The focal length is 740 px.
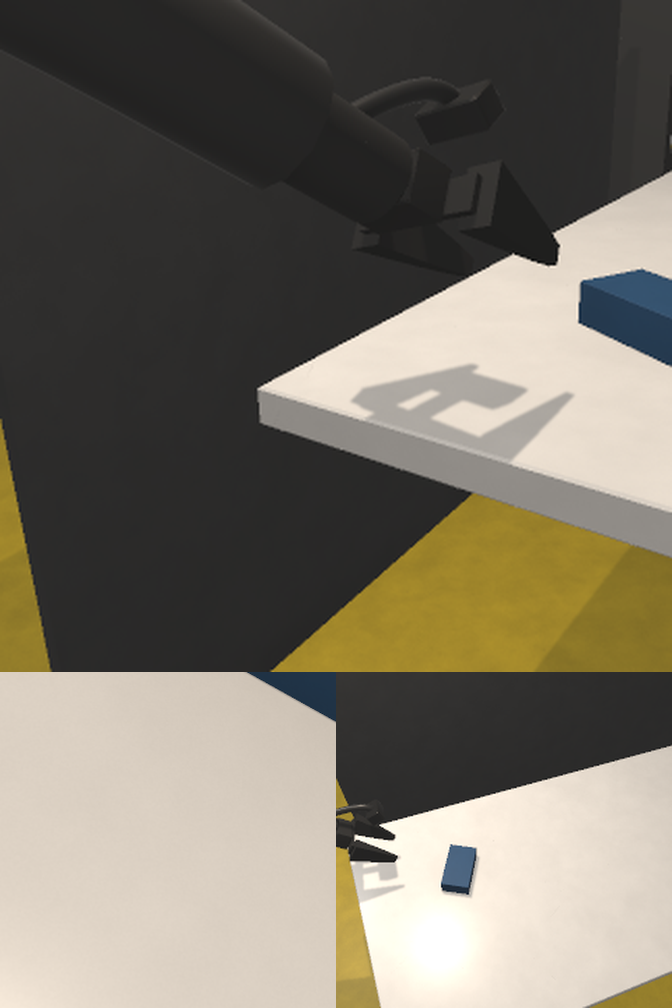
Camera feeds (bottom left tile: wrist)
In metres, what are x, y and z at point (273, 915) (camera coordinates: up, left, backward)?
(-0.018, -0.026, -0.180)

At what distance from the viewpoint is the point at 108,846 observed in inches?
7.03

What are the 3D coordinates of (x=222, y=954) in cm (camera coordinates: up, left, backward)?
(-2.7, -1.3, -17.4)

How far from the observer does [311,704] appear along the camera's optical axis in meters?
0.201

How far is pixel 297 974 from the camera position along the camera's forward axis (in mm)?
175

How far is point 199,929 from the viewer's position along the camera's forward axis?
0.175 meters

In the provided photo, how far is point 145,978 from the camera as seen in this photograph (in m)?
0.169

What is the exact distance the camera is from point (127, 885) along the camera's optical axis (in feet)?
0.577

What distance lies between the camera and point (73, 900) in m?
0.172

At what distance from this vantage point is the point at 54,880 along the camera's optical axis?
0.173m

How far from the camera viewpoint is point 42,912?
0.170 m
